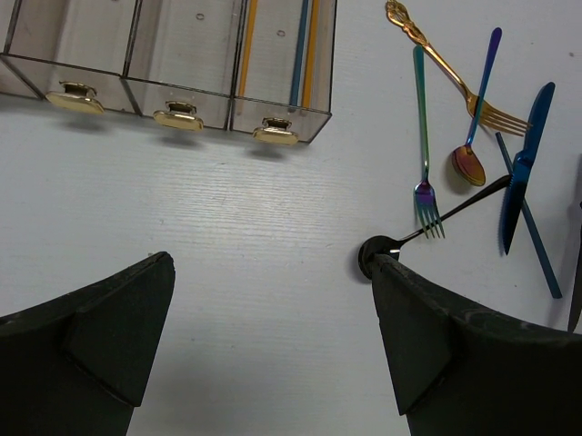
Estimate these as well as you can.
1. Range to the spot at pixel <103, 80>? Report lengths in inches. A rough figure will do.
About 10 in.
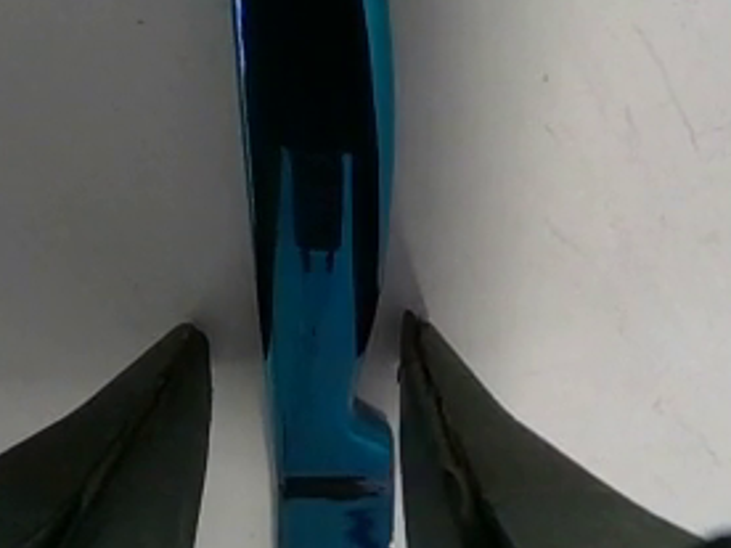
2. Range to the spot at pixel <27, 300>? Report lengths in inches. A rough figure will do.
About 6 in.
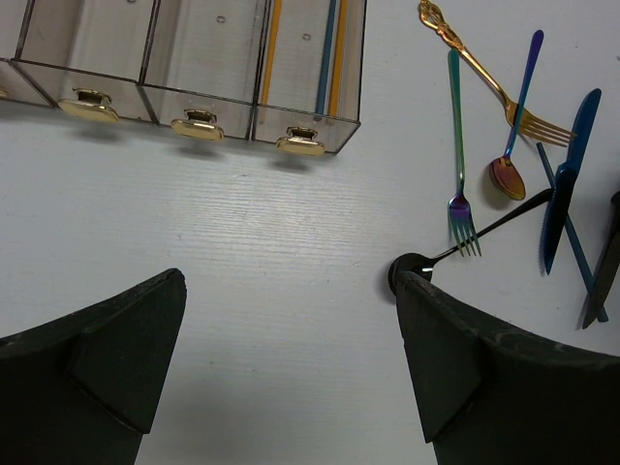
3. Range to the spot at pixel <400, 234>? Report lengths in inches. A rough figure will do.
About 14 in.
